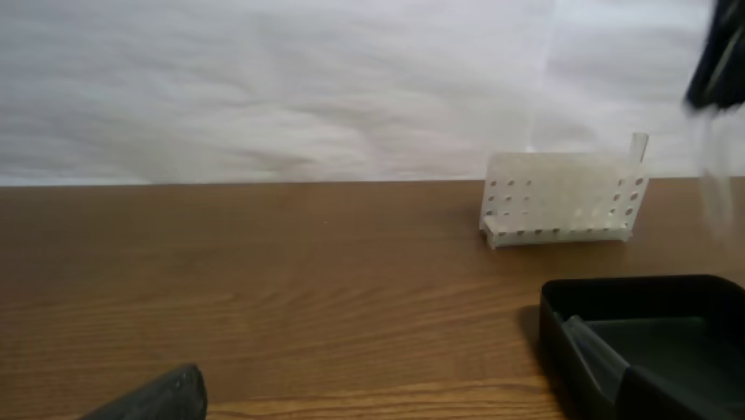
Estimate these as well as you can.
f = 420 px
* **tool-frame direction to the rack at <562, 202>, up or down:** down
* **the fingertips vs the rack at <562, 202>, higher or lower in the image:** lower
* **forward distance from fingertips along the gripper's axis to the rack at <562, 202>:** 380 millimeters
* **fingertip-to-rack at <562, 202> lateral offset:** 164 millimeters to the right
